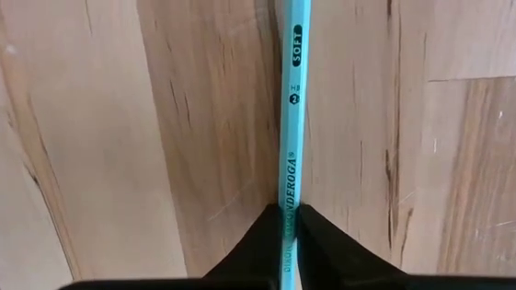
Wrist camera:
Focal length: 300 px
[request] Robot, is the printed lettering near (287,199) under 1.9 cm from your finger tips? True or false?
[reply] true
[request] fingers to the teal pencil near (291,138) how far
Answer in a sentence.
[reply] Measured from the fingertips, the teal pencil near (291,138) is 1.2 in away.
